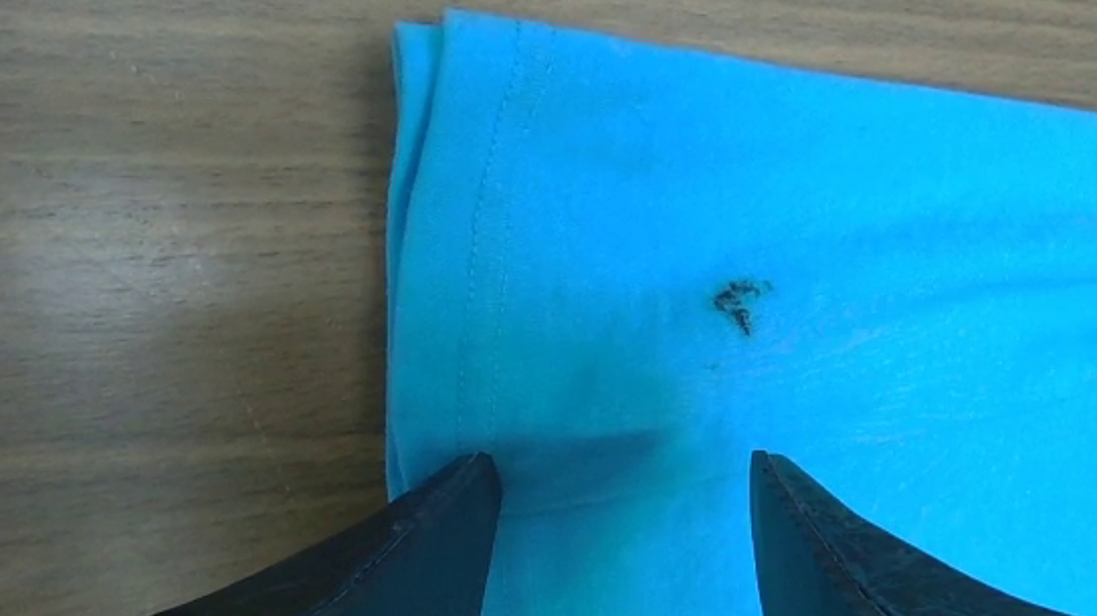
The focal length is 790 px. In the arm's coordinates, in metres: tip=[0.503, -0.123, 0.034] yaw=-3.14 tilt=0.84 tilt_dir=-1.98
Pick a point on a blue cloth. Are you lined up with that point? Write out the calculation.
Blue cloth: pixel (1003, 318)
Going straight down, the gripper lands at: (599, 453)
Offset right in the picture: about 0.105 m
Offset up in the picture: about 0.025 m
Picture right, in the arm's axes = (cos(yaw), sin(yaw)) = (cos(-3.14), sin(-3.14)) = (-1.000, -0.002)
Picture up, in the arm's axes = (-sin(yaw), cos(yaw)) = (0.002, -1.000)
Move = offset right * picture right + offset up * picture up = 0.105 * (-1.000, -0.002) + 0.025 * (0.002, -1.000) = (-0.105, -0.025) m
Target = tip + move = (0.503, -0.123) + (-0.105, -0.025) = (0.398, -0.148) m
Length of the move = sqrt((-0.105)^2 + (-0.025)^2) = 0.108 m
Lined up (within 0.02 m)? 0.108 >= 0.02, so no
